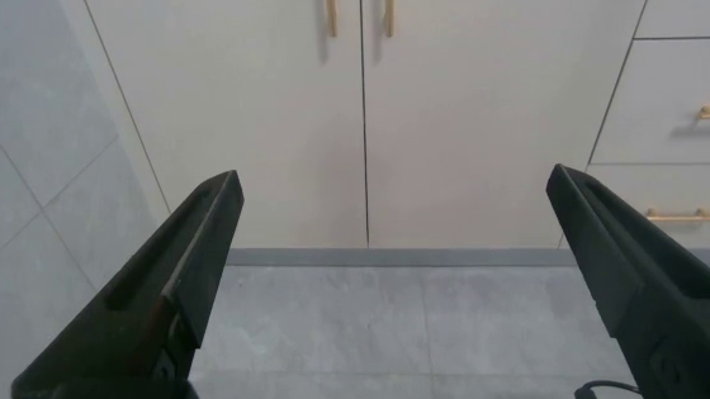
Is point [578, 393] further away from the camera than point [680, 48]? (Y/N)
Y

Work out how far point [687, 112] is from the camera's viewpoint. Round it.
approximately 70 cm

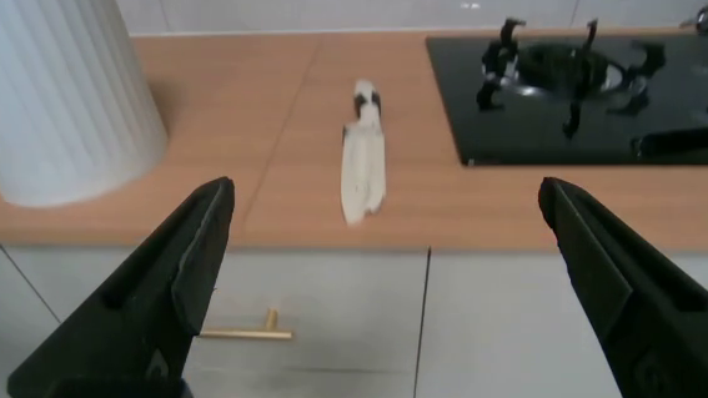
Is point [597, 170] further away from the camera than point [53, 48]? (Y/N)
Y

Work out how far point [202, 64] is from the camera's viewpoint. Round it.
approximately 63 cm

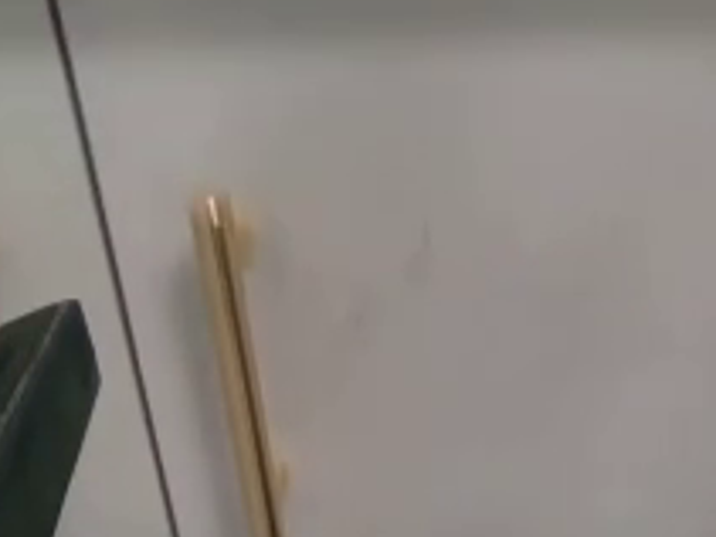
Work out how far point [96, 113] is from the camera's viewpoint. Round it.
approximately 30 cm

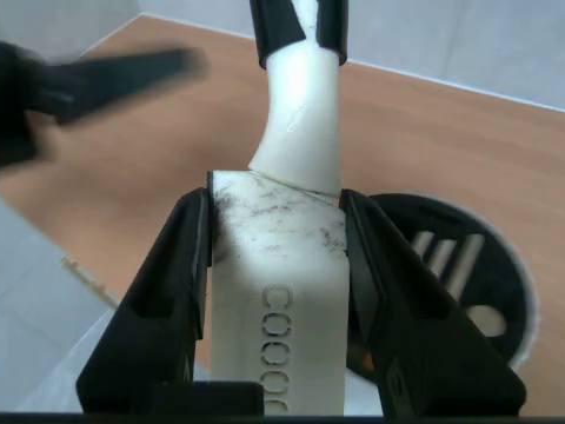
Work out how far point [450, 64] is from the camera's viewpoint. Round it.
approximately 68 cm

